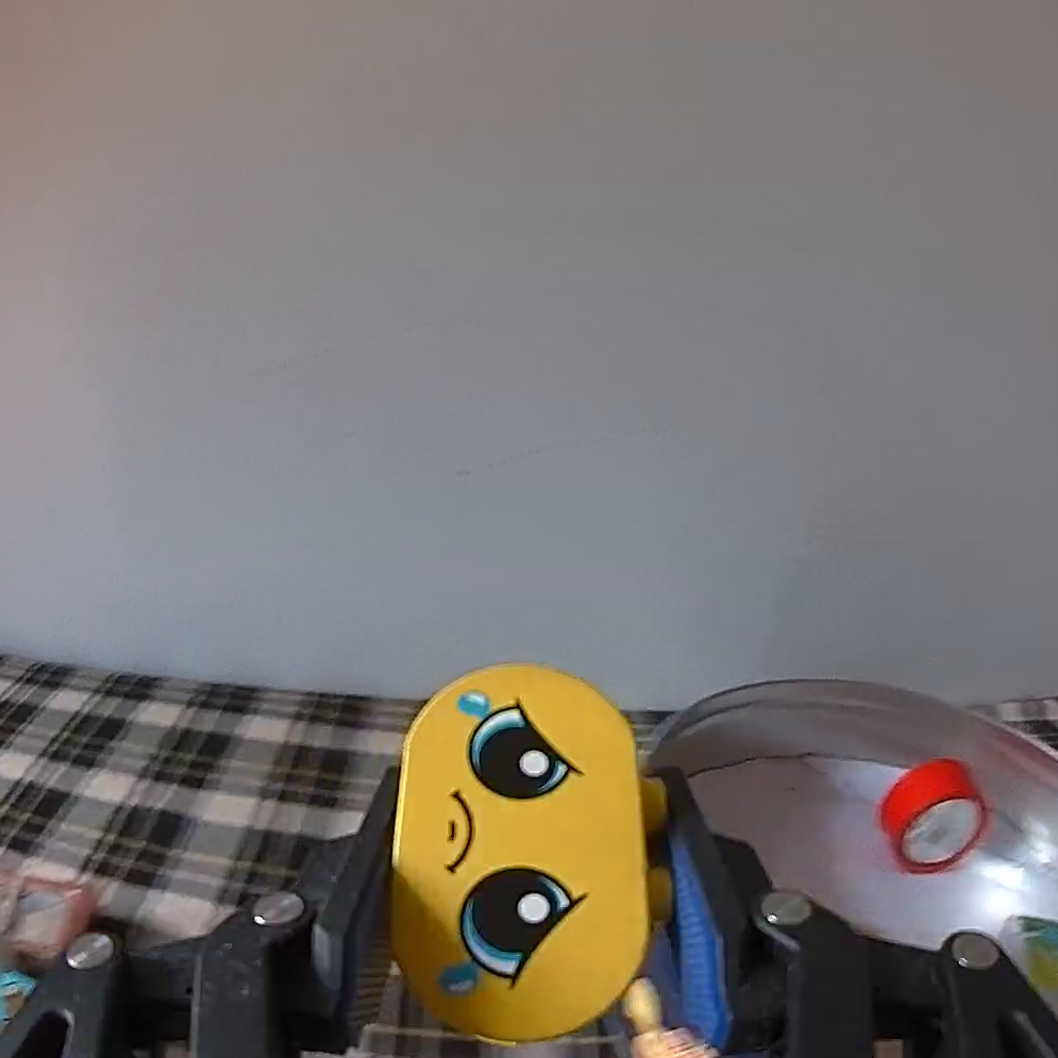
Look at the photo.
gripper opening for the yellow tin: 0.04 m
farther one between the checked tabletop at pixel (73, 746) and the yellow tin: the checked tabletop
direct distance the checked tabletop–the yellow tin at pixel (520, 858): 0.32 m
